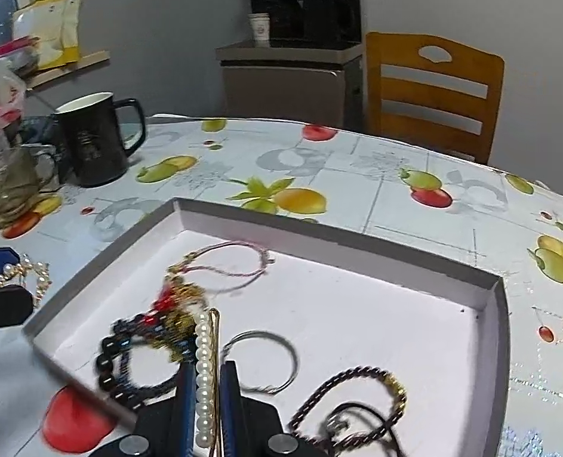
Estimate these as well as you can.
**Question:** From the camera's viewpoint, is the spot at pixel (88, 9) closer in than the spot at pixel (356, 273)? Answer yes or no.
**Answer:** No.

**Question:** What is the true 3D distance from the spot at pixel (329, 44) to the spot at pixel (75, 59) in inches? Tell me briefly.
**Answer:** My estimate is 30.0 inches.

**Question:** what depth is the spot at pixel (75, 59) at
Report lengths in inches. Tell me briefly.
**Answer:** Looks like 33.8 inches.

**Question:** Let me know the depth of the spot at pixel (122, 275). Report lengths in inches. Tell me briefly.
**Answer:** It's roughly 11.3 inches from the lens.

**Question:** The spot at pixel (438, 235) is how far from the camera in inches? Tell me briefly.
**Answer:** It's roughly 13.5 inches from the lens.

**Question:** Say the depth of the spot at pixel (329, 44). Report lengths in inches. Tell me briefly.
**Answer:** Somewhere near 42.2 inches.

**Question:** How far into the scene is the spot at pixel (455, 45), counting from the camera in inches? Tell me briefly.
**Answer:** Close to 35.0 inches.

